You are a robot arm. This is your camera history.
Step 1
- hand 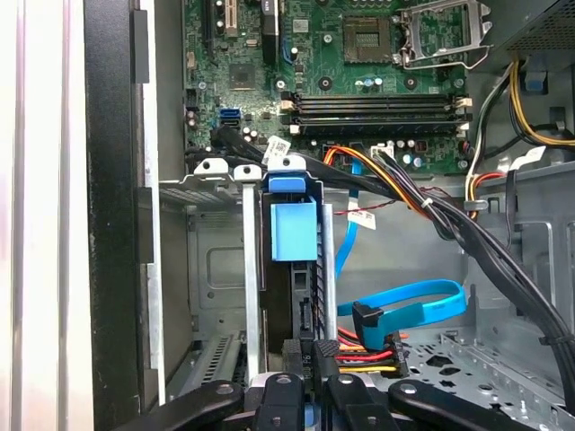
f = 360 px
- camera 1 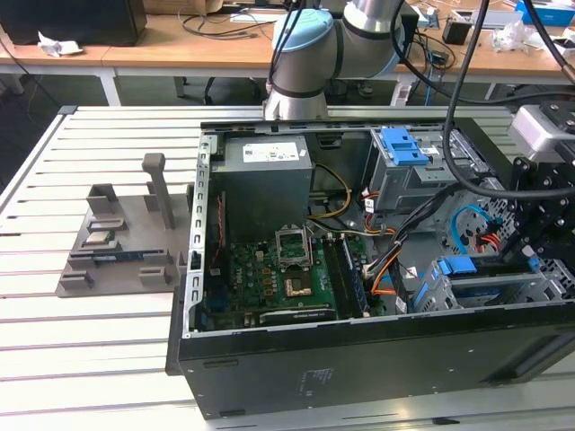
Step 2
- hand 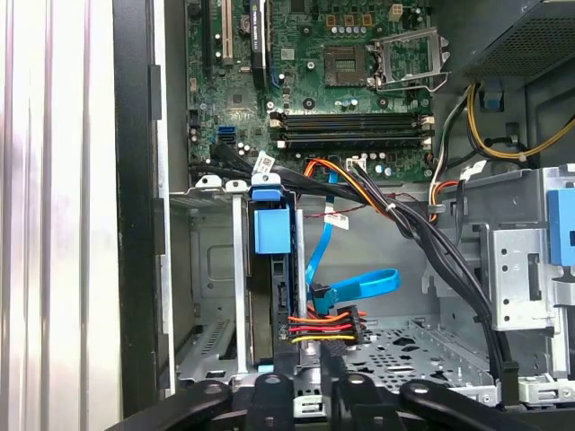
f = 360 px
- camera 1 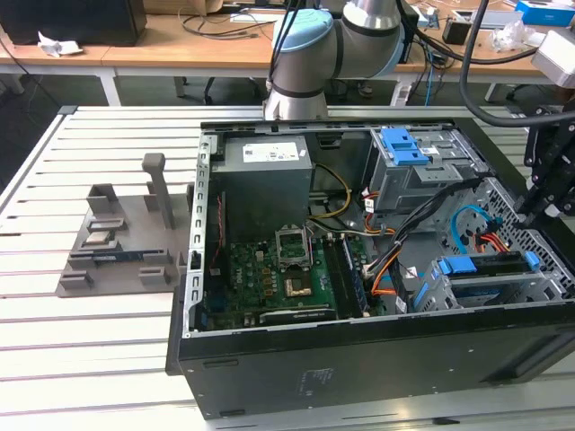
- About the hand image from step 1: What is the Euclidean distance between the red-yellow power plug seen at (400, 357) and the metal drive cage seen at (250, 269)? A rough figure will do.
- 8 centimetres
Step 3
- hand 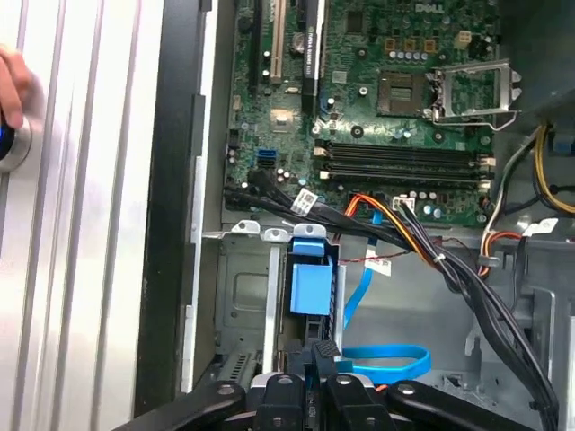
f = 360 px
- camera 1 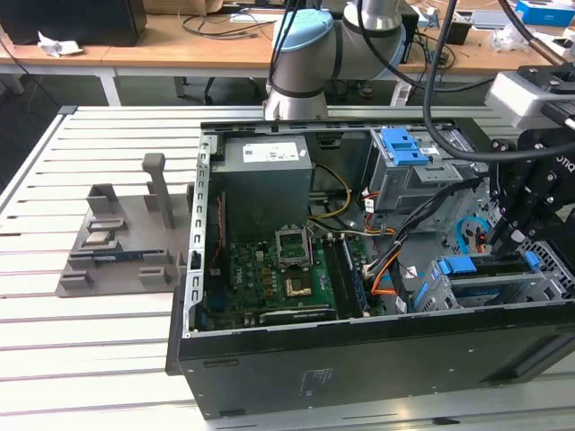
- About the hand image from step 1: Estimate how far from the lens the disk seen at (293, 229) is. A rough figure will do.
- 16 centimetres
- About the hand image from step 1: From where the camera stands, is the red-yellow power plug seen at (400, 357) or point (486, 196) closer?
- the red-yellow power plug seen at (400, 357)
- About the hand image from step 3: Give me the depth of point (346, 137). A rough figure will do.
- 33 centimetres
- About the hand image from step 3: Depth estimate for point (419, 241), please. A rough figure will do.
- 28 centimetres
